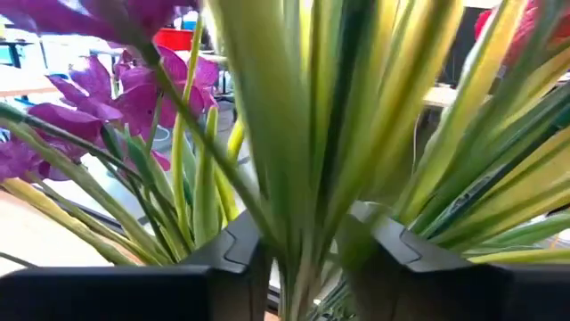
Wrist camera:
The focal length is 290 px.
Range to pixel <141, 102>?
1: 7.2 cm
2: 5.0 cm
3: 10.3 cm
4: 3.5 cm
3
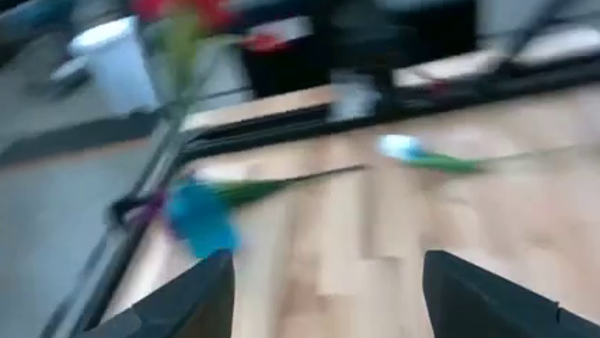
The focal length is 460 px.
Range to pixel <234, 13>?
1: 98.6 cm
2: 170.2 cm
1
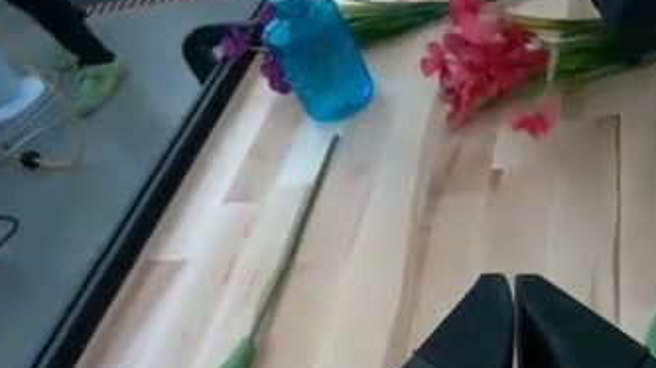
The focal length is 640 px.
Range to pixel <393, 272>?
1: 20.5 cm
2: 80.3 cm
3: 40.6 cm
3
